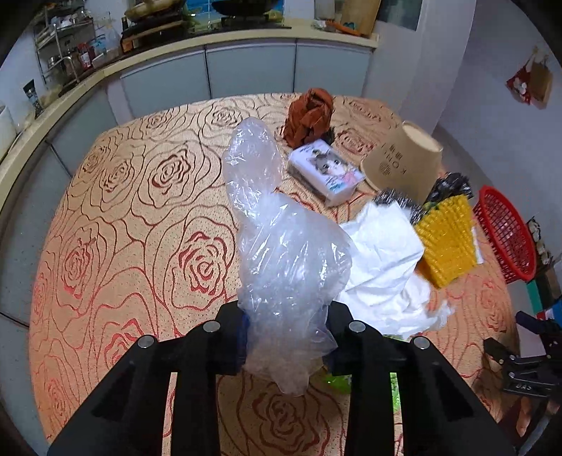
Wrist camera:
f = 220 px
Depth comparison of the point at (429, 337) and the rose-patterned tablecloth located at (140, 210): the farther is the rose-patterned tablecloth located at (140, 210).
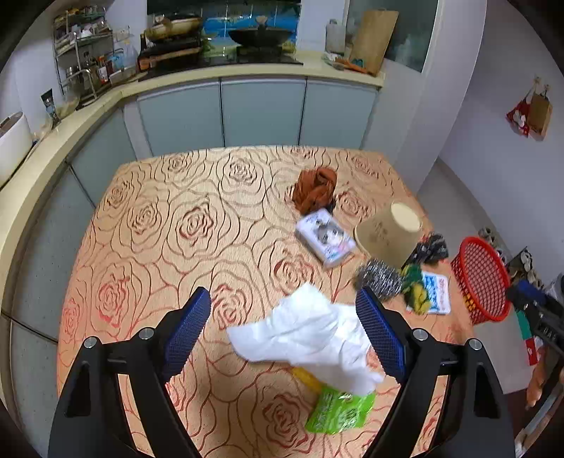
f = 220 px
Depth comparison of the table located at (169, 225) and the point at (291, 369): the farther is the table located at (169, 225).
